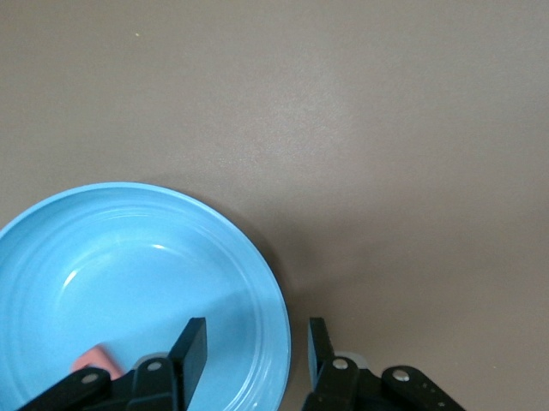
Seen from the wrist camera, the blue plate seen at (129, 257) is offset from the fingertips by 84 millimetres left.
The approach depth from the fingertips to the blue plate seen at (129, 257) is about 49 millimetres.
